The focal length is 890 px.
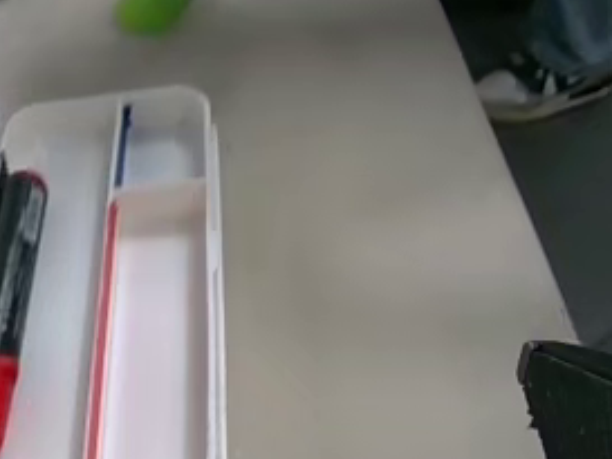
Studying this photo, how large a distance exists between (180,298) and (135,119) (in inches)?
3.87

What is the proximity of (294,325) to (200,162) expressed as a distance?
0.279 ft

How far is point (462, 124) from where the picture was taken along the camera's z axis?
34.7cm

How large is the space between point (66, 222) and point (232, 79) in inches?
4.05

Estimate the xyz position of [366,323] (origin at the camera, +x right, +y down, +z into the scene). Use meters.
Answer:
(0.018, 0.029, 0.274)

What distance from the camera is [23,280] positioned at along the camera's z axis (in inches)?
10.73

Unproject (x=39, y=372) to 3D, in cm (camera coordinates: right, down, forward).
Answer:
(-8.1, 4.4, 26.0)

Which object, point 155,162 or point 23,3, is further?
point 23,3

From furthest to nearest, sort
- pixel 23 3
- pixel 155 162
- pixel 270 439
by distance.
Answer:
pixel 23 3
pixel 155 162
pixel 270 439

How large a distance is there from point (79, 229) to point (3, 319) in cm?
5.8

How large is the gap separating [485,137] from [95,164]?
0.472 ft

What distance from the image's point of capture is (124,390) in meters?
0.255

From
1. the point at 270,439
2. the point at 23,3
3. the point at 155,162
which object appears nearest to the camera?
the point at 270,439

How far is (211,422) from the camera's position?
23.9 cm

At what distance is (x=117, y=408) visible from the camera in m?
0.251

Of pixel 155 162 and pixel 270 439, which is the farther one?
pixel 155 162

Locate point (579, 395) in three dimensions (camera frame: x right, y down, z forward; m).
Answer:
(0.028, 0.017, 0.095)

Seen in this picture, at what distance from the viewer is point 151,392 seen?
254 mm

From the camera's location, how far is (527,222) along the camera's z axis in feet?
1.006

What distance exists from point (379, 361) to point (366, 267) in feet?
0.131

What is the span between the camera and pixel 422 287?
28.5 cm

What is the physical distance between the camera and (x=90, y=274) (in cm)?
29.0
